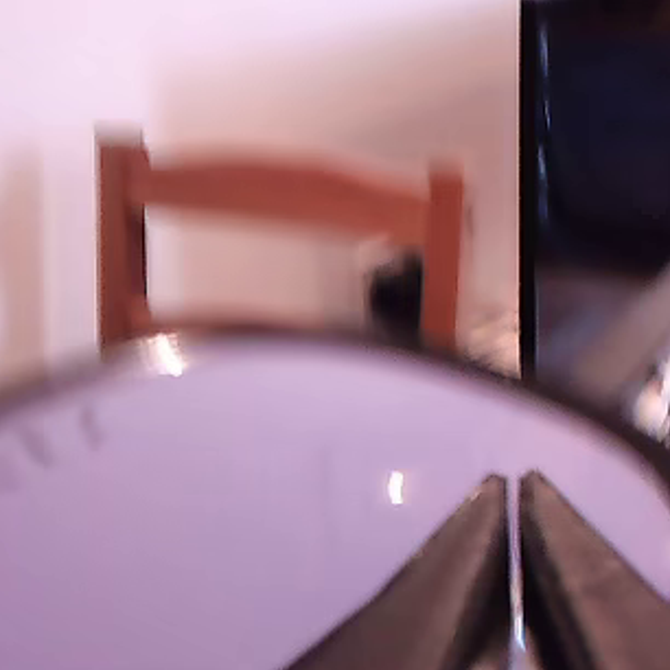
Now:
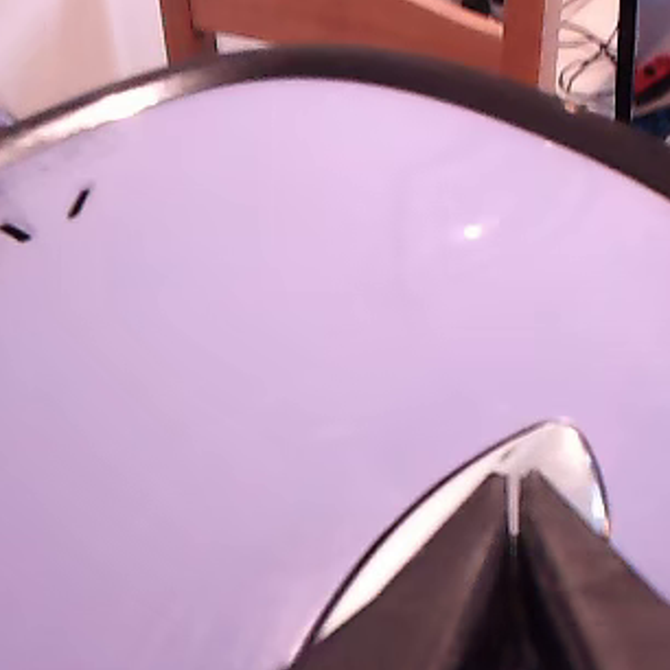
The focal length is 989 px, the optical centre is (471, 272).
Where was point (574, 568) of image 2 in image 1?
on the gripper
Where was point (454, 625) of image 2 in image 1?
on the gripper
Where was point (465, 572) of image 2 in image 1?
on the gripper
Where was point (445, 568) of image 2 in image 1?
on the gripper
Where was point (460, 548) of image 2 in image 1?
on the gripper
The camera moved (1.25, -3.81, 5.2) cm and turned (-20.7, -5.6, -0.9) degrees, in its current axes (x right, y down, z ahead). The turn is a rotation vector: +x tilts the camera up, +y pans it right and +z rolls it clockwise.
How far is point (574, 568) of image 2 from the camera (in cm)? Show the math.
Same point in image 1: it moves with the camera, so can't triangulate
Depth: about 10.1 cm
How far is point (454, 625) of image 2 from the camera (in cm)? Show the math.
Same point in image 1: it moves with the camera, so can't triangulate
Depth: about 9.0 cm
